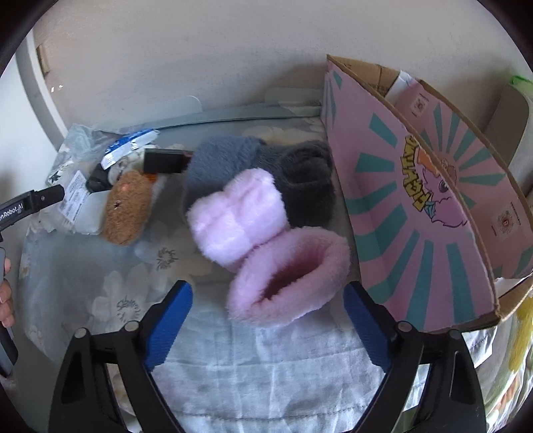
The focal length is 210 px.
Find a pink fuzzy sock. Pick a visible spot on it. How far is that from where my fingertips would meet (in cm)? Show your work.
Where the fingertips would meet: at (267, 281), depth ≈ 12.9 cm
Pink fuzzy sock: at (293, 274), depth ≈ 11.2 cm
Ahead = object depth - fingertip depth = 11.2 - 12.9 = -1.7 cm
Right of the fingertips ≈ 1.5 cm
Down from the fingertips ≈ -0.9 cm
Distance = √(ahead² + right² + down²) = √((-1.7)² + 1.5² + (-0.9)²) = 2.4 cm
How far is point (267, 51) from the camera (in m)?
0.202
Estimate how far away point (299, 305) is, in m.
0.097
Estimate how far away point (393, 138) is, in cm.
10.9
